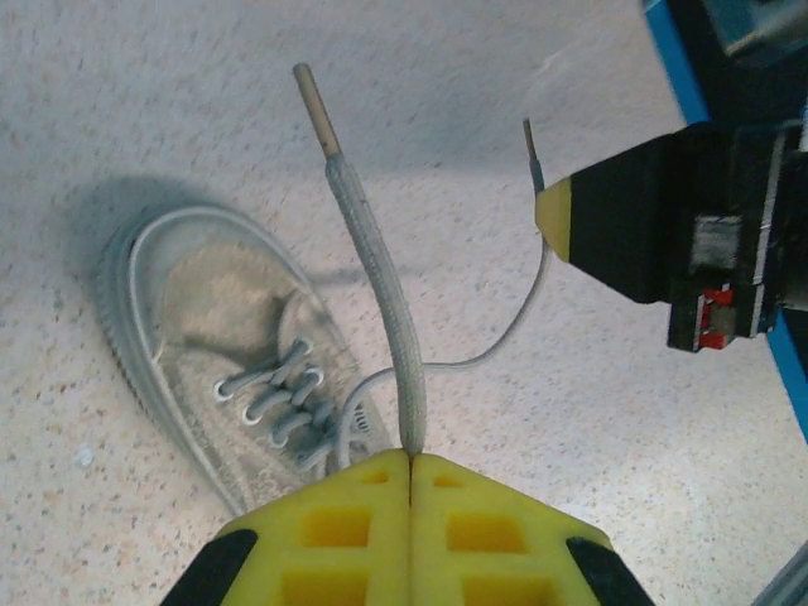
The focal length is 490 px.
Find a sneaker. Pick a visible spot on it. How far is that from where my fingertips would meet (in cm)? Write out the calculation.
Where the fingertips would meet: pixel (410, 482), depth ≈ 9.3 cm
Sneaker: pixel (236, 360), depth ≈ 22.6 cm
Forward = object depth - fingertip depth = 22.6 - 9.3 = 13.3 cm
Right of the fingertips ≈ -7.8 cm
Down from the fingertips ≈ -0.7 cm
Distance = sqrt(forward^2 + right^2 + down^2) = sqrt(13.3^2 + (-7.8)^2 + (-0.7)^2) = 15.4 cm
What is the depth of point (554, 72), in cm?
47.9
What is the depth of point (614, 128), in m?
0.508
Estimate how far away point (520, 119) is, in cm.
43.3
